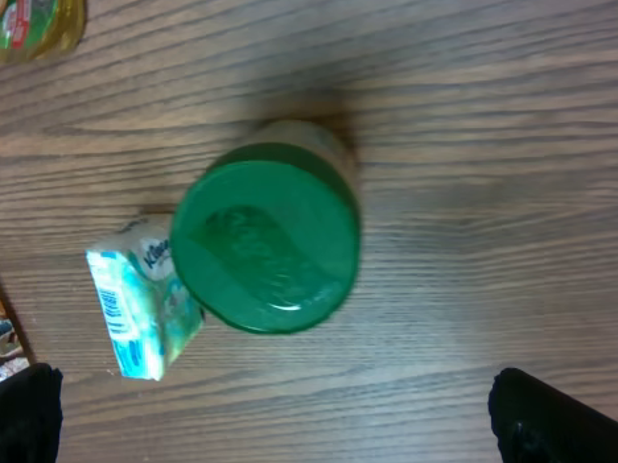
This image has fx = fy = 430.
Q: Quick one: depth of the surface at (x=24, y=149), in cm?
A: 22.7 centimetres
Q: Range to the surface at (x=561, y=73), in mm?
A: 189 millimetres
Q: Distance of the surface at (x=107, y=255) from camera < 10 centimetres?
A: no
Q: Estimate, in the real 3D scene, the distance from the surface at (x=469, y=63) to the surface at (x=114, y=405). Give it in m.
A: 0.306 metres
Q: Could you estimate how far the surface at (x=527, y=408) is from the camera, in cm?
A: 8.3 centimetres
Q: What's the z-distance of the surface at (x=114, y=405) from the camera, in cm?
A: 29.6 centimetres
